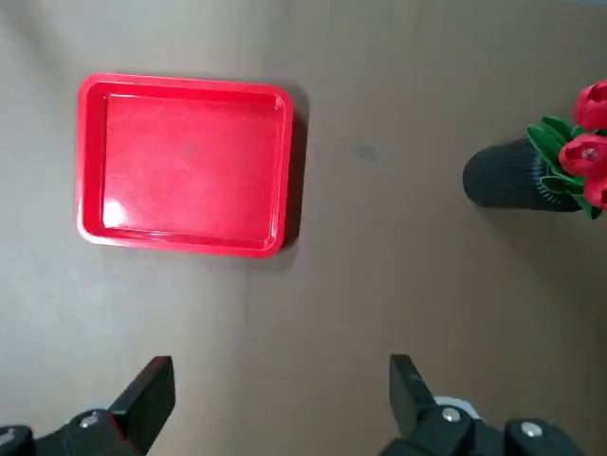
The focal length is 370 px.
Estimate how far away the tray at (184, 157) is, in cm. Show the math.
Physical span ≈ 32.7 cm
Edge pixels: (78, 157), (287, 172)
Apparent span = √((287 − 78)² + (172 − 157)²) = 210 px
Distance from the camera = focal length × physical span ÷ apparent span = 370 × 32.7 ÷ 210 = 57.6 cm
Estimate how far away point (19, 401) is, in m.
0.636
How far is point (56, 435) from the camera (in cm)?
9.7
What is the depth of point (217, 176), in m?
0.593
